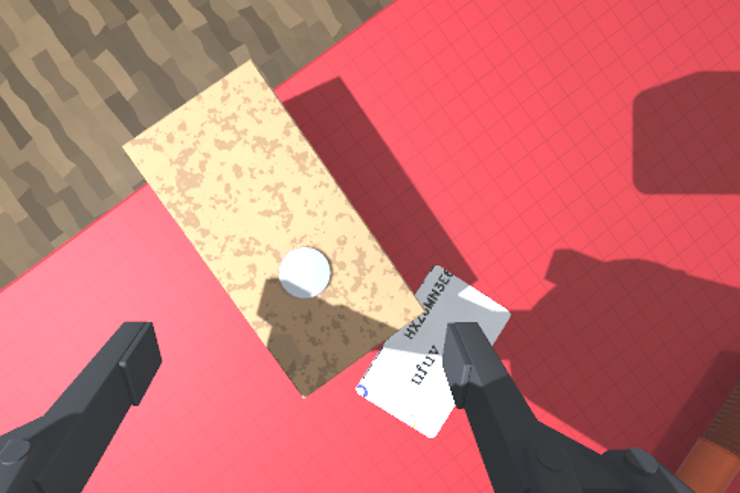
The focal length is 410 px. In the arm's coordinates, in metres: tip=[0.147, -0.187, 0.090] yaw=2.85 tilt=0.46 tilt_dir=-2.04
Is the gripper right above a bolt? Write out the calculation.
Bolt: pixel (739, 425)
Going straight down, the gripper lands at: (299, 312)
Offset right in the picture ≈ 0.239 m
Offset up in the picture ≈ -0.072 m
Picture right, in the arm's axes = (cos(yaw), sin(yaw)) = (cos(2.85), sin(2.85)) = (-0.958, 0.287)
Picture up, in the arm's axes = (-sin(yaw), cos(yaw)) = (-0.287, -0.958)
Move = offset right × picture right + offset up × picture up = 0.239 × (-0.958, 0.287) + (-0.072) × (-0.287, -0.958) = (-0.208, 0.138) m
Goal = tip + move = (0.147, -0.187) + (-0.208, 0.138) = (-0.061, -0.049) m
Length of the move = √((-0.208)² + 0.138²) = 0.250 m
Lined up (within 0.02 m)? 0.250 ≥ 0.02, so no
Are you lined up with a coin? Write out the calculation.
Coin: pixel (304, 272)
Going straight down, the gripper lands at: (299, 312)
Offset right in the picture ≈ 0.001 m
Offset up in the picture ≈ 0.016 m
Picture right, in the arm's axes = (cos(yaw), sin(yaw)) = (cos(2.85), sin(2.85)) = (-0.958, 0.287)
Picture up, in the arm's axes = (-sin(yaw), cos(yaw)) = (-0.287, -0.958)
Move = offset right × picture right + offset up × picture up = 0.001 × (-0.958, 0.287) + 0.016 × (-0.287, -0.958) = (-0.006, -0.015) m
Goal = tip + move = (0.147, -0.187) + (-0.006, -0.015) = (0.141, -0.202) m
Length of the move = √((-0.006)² + (-0.015)²) = 0.016 m
Lined up (within 0.02 m)? 0.016 < 0.02, so yes
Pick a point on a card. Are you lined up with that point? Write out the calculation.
Card: pixel (418, 348)
Going straight down, the gripper lands at: (299, 312)
Offset right in the picture ≈ 0.067 m
Offset up in the picture ≈ -0.032 m
Picture right, in the arm's axes = (cos(yaw), sin(yaw)) = (cos(2.85), sin(2.85)) = (-0.958, 0.287)
Picture up, in the arm's axes = (-sin(yaw), cos(yaw)) = (-0.287, -0.958)
Move = offset right × picture right + offset up × picture up = 0.067 × (-0.958, 0.287) + (-0.032) × (-0.287, -0.958) = (-0.055, 0.050) m
Goal = tip + move = (0.147, -0.187) + (-0.055, 0.050) = (0.092, -0.137) m
Length of the move = √((-0.055)² + 0.050²) = 0.074 m
Lined up (within 0.02 m)? 0.074 ≥ 0.02, so no
